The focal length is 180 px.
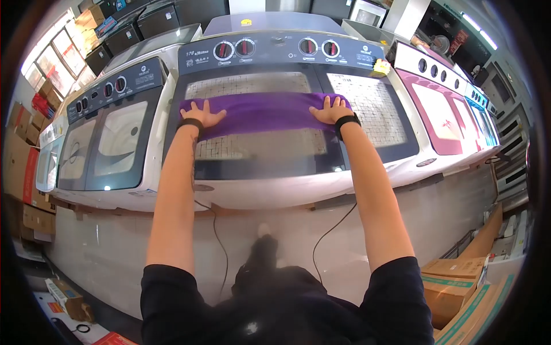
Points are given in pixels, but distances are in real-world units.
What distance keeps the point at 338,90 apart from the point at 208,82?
0.449 metres

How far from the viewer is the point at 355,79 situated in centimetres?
55.5

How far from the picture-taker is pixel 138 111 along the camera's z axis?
53.5 cm

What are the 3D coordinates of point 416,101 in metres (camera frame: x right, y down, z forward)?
(0.604, -0.278, 0.499)

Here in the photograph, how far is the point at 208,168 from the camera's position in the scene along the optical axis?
1.702 feet

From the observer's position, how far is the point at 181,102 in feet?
1.590

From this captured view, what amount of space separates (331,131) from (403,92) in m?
0.451

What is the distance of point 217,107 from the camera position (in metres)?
0.485

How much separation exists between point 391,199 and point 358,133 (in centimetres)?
14.4

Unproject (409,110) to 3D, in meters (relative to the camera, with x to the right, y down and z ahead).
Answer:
(0.575, -0.241, 0.526)

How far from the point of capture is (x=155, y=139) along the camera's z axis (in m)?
0.514

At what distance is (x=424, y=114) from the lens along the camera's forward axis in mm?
480

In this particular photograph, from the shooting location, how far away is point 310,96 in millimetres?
512

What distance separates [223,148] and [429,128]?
753 millimetres

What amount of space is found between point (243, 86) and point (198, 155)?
0.263 meters

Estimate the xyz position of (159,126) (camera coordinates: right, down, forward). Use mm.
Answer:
(-402, -155, 538)

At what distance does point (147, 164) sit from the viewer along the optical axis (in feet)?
1.530
